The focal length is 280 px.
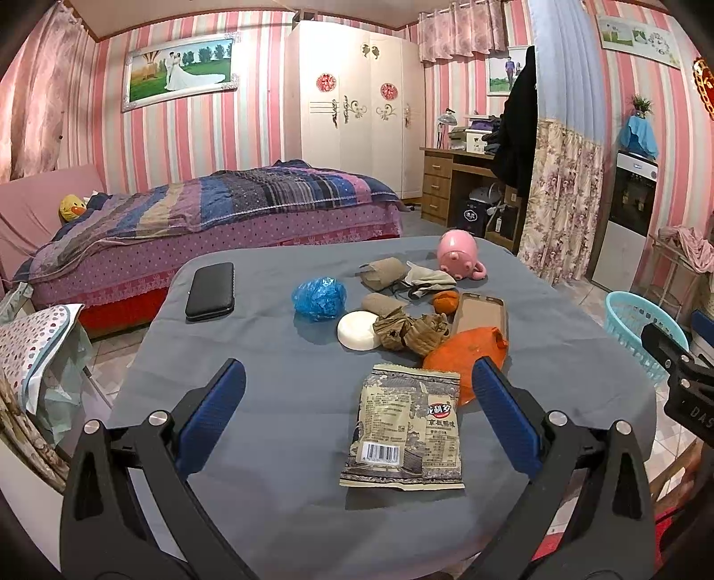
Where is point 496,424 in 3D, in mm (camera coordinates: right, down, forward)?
(50, 50, 81)

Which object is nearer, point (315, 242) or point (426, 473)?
point (426, 473)

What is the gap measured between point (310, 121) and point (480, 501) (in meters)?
2.837

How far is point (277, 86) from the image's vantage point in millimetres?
2446

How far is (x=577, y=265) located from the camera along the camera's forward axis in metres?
1.395

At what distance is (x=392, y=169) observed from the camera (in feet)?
9.751

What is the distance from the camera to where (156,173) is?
220.8 cm

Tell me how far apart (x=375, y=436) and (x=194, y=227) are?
1.132 metres

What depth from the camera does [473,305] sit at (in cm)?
40.0

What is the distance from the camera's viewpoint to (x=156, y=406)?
22.2cm

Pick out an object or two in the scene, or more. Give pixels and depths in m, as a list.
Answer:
- crinkled foil snack wrapper (404, 428): 0.203 m

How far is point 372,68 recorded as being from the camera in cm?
231.7

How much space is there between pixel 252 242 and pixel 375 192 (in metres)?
0.676

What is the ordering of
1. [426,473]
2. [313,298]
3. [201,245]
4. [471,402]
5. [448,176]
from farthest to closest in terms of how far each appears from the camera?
[448,176] > [201,245] > [313,298] > [471,402] > [426,473]

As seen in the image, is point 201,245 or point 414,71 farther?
point 414,71

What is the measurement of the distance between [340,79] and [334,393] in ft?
9.680

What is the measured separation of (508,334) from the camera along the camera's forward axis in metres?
0.337

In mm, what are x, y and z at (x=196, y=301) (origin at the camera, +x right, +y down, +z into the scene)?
(-255, 28, 384)
